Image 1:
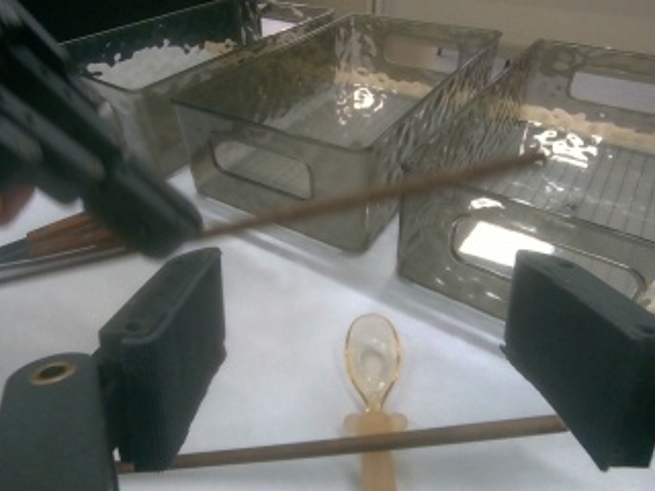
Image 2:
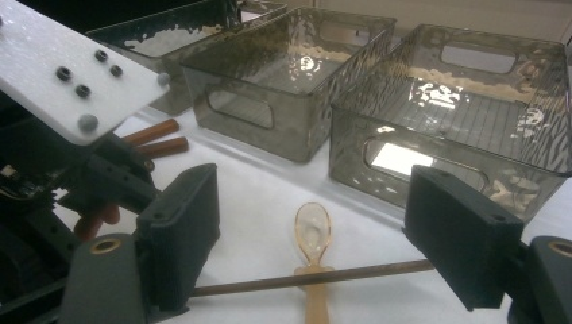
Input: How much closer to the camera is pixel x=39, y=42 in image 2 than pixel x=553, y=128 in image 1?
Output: 31.1 cm
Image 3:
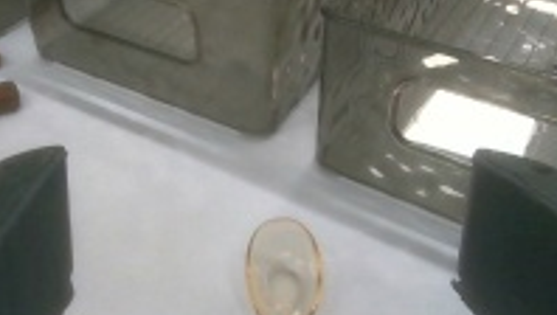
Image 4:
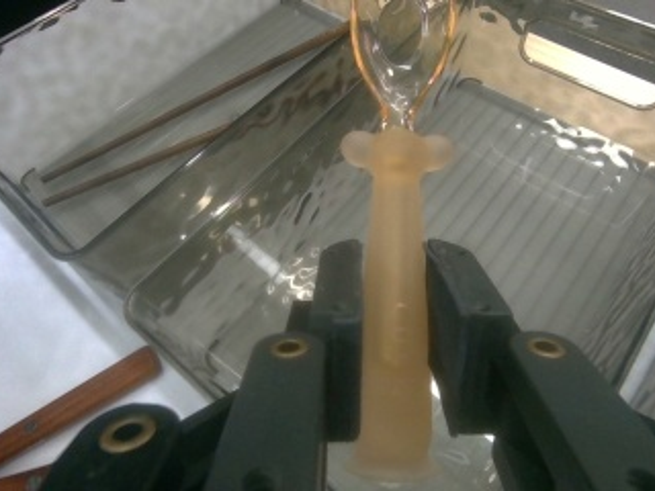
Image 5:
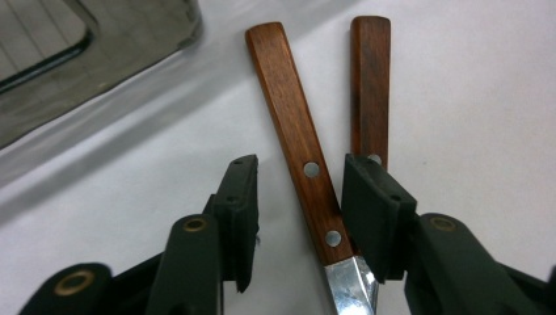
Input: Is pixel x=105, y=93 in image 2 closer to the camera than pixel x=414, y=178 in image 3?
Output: Yes
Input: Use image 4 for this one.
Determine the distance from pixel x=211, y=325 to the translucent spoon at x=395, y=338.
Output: 16.1 cm
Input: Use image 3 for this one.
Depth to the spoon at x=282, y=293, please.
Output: 22.7 cm
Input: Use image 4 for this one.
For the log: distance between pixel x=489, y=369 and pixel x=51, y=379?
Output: 24.1 cm
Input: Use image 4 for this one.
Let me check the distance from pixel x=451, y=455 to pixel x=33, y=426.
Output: 19.5 cm
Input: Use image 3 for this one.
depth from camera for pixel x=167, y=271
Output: 23.1 cm
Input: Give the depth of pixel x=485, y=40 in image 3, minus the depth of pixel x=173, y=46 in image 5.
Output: 24.6 cm
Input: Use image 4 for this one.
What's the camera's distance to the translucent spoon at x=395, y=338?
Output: 8.0 cm
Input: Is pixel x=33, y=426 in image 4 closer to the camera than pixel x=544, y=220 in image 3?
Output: No
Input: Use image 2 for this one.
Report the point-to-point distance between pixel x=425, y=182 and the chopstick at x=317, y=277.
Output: 11.5 cm
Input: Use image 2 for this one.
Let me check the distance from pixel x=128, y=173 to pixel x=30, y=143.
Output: 5.2 cm
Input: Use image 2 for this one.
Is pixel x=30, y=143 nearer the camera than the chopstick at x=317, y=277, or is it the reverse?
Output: Pixel x=30, y=143
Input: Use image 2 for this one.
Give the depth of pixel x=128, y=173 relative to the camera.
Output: 16.9 cm
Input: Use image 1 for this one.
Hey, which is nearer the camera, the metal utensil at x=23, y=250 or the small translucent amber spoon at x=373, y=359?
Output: The small translucent amber spoon
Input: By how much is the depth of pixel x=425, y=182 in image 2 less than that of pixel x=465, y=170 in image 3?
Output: 14.3 cm
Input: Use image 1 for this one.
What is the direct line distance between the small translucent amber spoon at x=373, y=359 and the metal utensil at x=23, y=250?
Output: 24.0 cm
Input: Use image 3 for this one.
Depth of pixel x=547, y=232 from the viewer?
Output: 8.5 cm
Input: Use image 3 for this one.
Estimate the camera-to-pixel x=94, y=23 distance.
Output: 30.2 cm
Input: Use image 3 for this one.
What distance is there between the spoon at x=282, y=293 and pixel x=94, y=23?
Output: 16.9 cm
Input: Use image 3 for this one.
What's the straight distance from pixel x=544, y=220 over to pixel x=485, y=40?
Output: 29.3 cm
